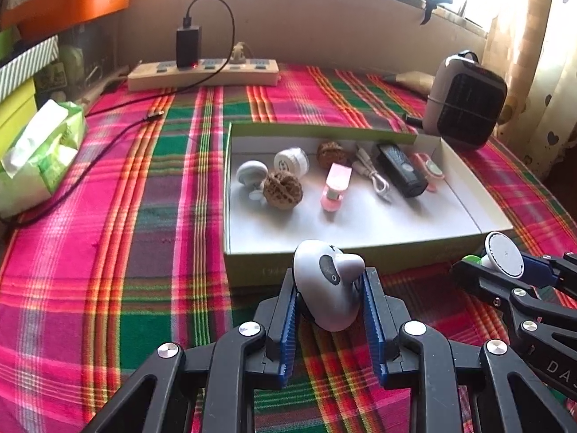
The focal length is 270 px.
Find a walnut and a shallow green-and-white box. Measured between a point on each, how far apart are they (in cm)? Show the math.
Walnut: at (281, 186), depth: about 19.9 cm
Shallow green-and-white box: at (446, 224), depth: about 24.9 cm
Difference in the image plane: about 15.2 cm
Depth difference = 24.9 - 19.9 = 5.0 cm
Distance = sqrt(difference in the image plane^2 + depth difference^2) = sqrt(15.2^2 + 5.0^2) = 16.0 cm
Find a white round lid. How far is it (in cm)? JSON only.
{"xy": [503, 254], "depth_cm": 13.7}
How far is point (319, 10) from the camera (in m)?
0.469
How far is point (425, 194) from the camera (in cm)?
27.5
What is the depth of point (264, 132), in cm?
24.5
